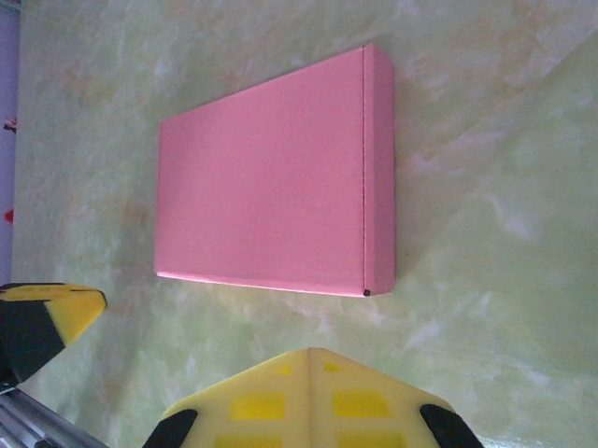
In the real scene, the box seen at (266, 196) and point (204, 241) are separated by seven centimetres, point to point.
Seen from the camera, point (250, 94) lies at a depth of twenty-seven centimetres.
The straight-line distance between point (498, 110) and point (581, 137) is four centimetres.
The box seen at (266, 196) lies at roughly twenty-two centimetres from the camera.
